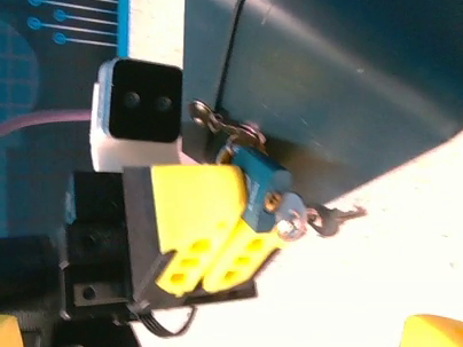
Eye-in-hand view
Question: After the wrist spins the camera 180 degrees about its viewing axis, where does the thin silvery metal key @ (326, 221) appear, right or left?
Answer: left

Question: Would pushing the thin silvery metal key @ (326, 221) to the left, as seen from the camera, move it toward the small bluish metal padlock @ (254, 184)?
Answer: yes

